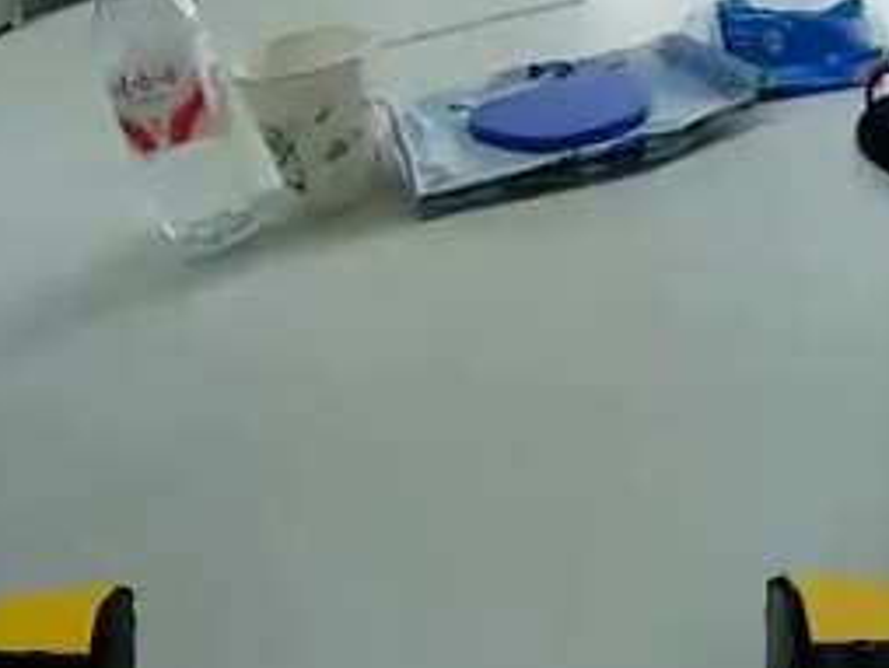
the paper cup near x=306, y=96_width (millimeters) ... 57
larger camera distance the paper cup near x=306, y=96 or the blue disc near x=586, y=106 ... blue disc
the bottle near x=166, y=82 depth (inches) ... 12.3
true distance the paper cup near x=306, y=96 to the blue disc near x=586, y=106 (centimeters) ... 16.2
